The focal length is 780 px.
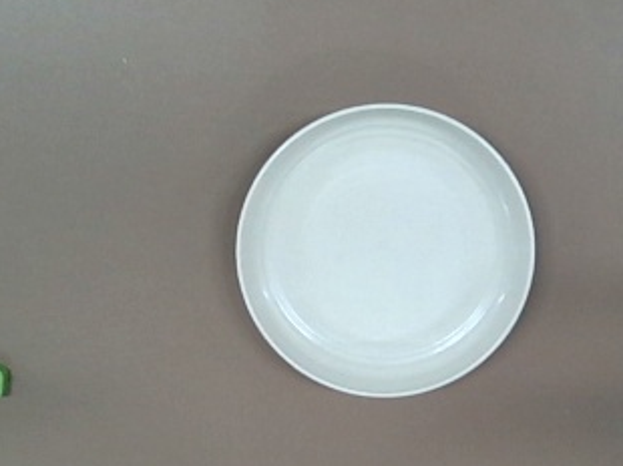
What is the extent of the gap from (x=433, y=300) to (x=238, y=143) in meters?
0.17

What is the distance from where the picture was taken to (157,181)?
0.54 metres

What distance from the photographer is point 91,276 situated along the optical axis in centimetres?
55.9

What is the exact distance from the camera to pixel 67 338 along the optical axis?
569mm

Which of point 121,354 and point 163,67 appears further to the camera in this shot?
point 121,354

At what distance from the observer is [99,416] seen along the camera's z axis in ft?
1.90

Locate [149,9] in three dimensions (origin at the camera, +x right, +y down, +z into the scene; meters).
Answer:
(-0.102, -0.142, 0.525)

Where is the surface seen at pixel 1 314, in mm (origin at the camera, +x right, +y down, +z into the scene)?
(-218, 59, 569)

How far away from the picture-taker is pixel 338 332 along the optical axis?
21.51 inches

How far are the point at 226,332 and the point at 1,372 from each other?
16.4cm

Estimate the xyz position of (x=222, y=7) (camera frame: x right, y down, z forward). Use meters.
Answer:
(-0.056, -0.143, 0.521)

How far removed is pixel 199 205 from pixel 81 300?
0.11m

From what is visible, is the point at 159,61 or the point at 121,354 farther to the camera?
the point at 121,354

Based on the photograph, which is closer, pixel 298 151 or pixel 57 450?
pixel 298 151

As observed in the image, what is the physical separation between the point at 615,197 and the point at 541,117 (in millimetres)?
76

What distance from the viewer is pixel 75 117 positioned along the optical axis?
0.54 metres

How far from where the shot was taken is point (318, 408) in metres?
0.56

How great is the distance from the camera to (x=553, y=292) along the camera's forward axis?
0.54 metres

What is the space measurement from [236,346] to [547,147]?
0.26m

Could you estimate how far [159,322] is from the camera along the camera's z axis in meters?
0.56

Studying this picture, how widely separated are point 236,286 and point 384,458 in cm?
16.9
